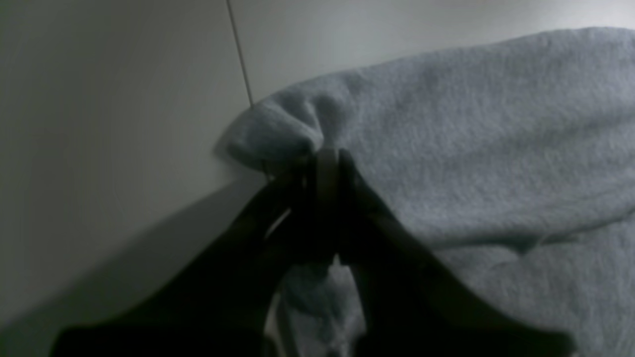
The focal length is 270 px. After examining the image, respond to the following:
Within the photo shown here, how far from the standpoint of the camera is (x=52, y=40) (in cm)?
11.2

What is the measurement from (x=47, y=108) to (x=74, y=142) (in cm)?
1.8

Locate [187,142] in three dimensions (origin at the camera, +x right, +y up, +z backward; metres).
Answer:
(-0.059, 0.017, -0.117)

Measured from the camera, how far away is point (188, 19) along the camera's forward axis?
0.393 feet

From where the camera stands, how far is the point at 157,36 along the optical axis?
0.384 ft

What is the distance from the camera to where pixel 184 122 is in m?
0.117

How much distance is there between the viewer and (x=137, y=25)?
11.6 cm

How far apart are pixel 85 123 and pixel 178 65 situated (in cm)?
4.6

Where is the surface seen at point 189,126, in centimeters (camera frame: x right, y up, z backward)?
(-5.9, 2.4, -11.8)

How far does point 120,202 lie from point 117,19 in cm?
7.9

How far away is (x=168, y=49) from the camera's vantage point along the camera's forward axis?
11.7 centimetres

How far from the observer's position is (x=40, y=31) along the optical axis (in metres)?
0.111

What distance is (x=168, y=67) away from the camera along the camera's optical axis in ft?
0.384

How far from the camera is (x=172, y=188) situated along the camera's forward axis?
0.382 ft

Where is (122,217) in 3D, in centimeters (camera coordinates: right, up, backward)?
(-8.5, -1.6, -11.3)

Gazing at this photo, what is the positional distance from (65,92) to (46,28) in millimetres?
29

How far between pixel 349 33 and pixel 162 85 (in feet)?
0.310
